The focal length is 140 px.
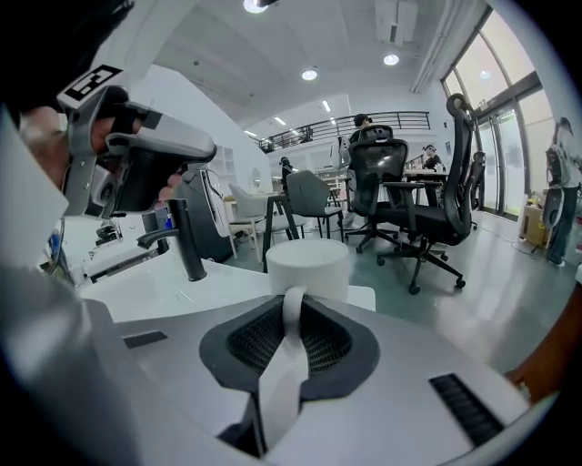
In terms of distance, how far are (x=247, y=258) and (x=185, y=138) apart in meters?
1.473

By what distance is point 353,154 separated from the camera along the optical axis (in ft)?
3.313

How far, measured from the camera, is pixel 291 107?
5.082m

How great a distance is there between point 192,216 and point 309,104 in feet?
23.542

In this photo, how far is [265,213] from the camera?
0.848 metres

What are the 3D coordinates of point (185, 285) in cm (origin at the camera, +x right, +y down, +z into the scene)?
(-23.9, 12.4, 24.8)

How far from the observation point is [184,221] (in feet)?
0.792

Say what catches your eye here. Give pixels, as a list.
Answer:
- mug (307, 265)

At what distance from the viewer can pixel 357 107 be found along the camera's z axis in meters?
4.205

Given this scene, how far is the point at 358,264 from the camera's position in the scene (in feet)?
3.503

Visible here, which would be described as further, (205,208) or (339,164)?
(339,164)

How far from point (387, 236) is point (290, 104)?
6.922m

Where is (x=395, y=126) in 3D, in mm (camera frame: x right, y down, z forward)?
(3665, -3676, 3555)

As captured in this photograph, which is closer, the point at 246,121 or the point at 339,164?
the point at 339,164

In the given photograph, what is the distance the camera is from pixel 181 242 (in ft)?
0.787

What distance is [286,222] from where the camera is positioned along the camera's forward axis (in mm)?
913

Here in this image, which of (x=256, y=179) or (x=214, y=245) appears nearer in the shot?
(x=214, y=245)

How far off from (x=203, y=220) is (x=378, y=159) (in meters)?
1.656
